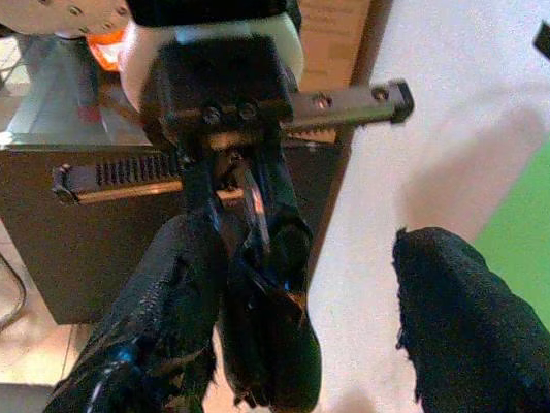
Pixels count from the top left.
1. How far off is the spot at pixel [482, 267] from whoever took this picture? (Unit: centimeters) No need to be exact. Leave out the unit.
8
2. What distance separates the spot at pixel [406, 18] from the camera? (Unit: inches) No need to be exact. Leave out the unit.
20
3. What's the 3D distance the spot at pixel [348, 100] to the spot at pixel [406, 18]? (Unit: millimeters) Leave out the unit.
452
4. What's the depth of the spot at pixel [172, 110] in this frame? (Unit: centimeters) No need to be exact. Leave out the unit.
12
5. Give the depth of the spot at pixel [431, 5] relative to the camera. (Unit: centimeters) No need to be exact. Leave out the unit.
46
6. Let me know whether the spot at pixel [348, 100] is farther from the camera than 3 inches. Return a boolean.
true
